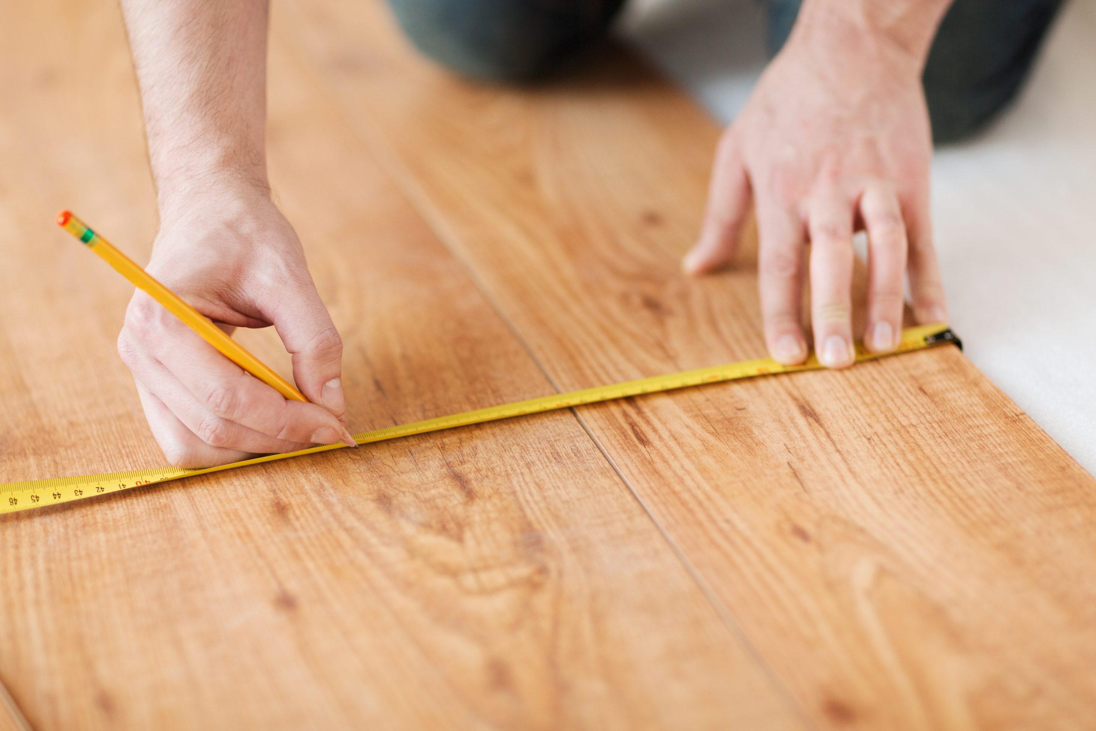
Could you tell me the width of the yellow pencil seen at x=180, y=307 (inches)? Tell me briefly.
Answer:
Around 0.3 in across.
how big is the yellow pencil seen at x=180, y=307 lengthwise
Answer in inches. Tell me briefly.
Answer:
around 6.9 in
